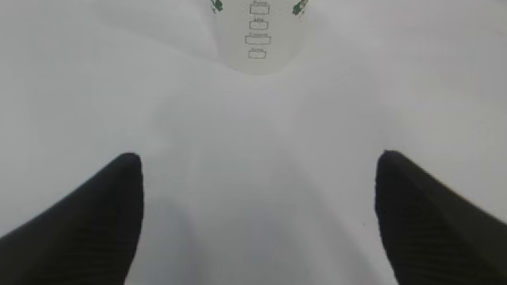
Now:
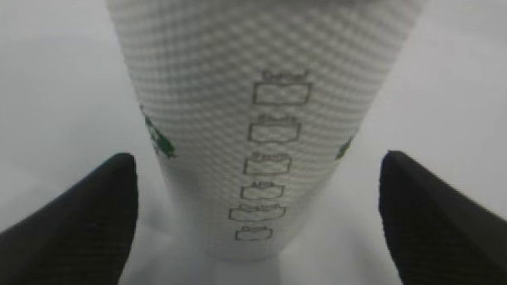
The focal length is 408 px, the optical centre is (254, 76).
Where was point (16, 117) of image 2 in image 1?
[129, 18]
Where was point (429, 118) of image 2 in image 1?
[356, 32]
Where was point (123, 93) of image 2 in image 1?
[181, 11]
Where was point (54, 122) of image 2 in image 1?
[148, 21]
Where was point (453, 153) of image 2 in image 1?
[363, 48]
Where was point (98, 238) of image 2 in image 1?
on the gripper
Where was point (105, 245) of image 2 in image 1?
on the gripper
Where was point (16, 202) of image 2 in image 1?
[134, 49]
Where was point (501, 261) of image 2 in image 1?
on the gripper
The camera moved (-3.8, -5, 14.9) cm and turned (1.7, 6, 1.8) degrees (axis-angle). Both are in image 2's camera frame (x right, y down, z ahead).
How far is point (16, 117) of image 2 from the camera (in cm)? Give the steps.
In image 1: (129, 18)
Lens distortion: small
Without the rotation = (129, 18) rotated by (-1.7, -6, -1.8) degrees = (79, 33)
Disparity in y = 33 − 117 = -84 px
Pixels from centre = 33 − 76 = -43 px
Depth = (focal length × move down − pixels from centre × move ahead) / disparity = (408 × (-5) − (-43) × 14.9) / (-84) = (-2040 − (-640.7)) / (-84) = -1399.3 / (-84) = 16.7 cm
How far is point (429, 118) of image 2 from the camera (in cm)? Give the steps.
In image 1: (356, 32)
Lens distortion: small
Without the rotation = (356, 32) rotated by (-1.7, -6, -1.8) degrees = (310, 43)
Disparity in x = 310 − 429 = -119 px
Pixels from centre = 310 − 254 = 56 px
Depth = (focal length × move right − pixels from centre × move ahead) / disparity = (408 × (-3.8) − 56 × 14.9) / (-119) = (-1550.4 − 834.4) / (-119) = -2384.8 / (-119) = 20.0 cm
